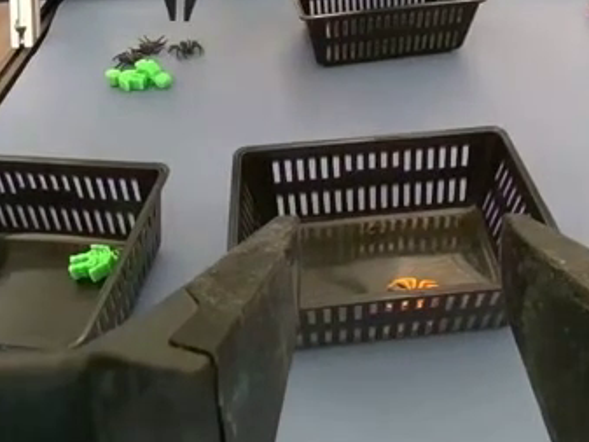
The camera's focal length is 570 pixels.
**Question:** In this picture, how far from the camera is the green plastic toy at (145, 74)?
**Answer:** roughly 467 millimetres

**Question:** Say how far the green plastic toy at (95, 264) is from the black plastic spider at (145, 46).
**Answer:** roughly 263 millimetres

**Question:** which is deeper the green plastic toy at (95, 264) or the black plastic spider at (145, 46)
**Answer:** the black plastic spider

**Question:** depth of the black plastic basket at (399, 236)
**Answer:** roughly 334 millimetres

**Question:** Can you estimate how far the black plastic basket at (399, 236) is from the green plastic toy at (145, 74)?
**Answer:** roughly 262 millimetres

